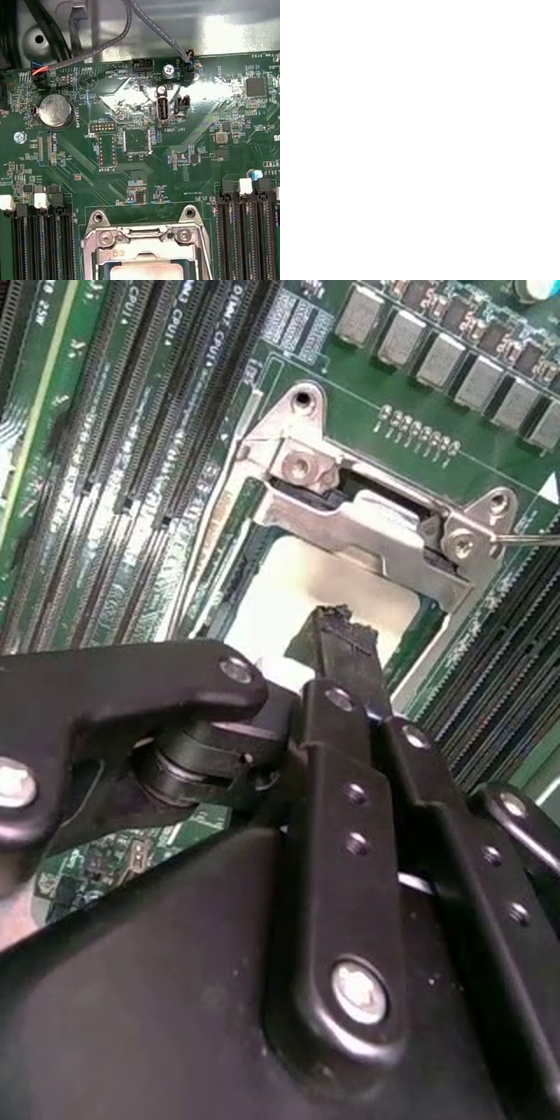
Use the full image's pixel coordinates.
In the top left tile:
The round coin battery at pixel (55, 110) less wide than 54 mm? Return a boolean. True
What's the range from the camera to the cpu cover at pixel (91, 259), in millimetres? 195
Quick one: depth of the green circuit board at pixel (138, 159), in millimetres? 198
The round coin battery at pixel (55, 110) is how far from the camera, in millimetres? 195
